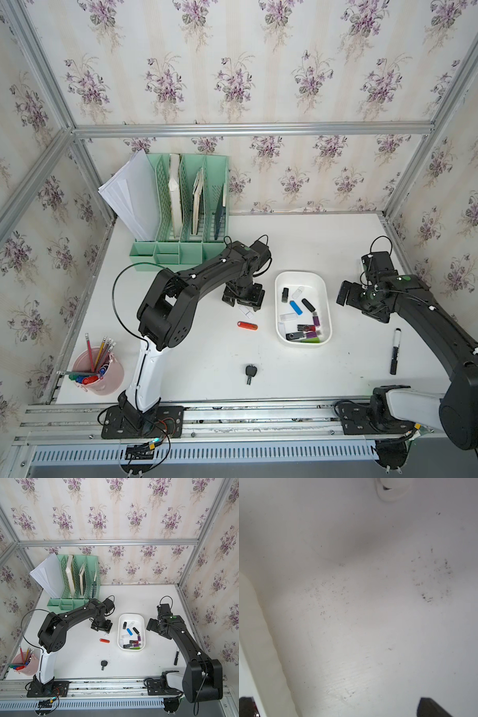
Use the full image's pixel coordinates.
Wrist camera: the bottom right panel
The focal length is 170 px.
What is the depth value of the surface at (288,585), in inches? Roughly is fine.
7 in, roughly.
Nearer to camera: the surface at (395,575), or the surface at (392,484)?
I'd say the surface at (392,484).
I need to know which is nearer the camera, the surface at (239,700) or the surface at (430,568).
The surface at (239,700) sits closer.
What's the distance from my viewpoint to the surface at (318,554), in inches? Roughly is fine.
Somewhere near 7 in.
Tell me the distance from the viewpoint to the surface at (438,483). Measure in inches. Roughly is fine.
Around 7 in.
